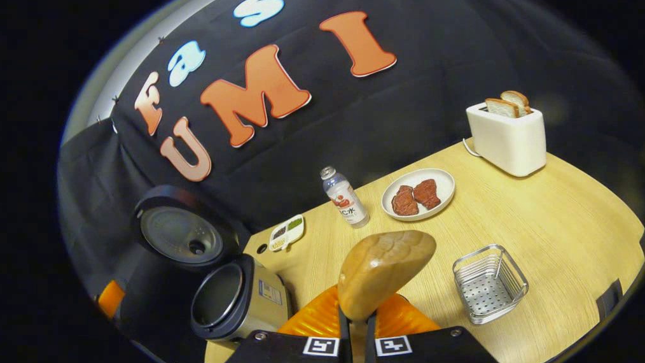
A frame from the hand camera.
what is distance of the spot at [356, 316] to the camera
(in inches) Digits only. 3.3
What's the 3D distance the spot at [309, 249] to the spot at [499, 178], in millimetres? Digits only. 549
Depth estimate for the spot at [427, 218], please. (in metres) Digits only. 0.401
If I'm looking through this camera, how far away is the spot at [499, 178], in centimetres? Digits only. 34.9
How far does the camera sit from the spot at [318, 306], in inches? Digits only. 3.8
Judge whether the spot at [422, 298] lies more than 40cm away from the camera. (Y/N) N
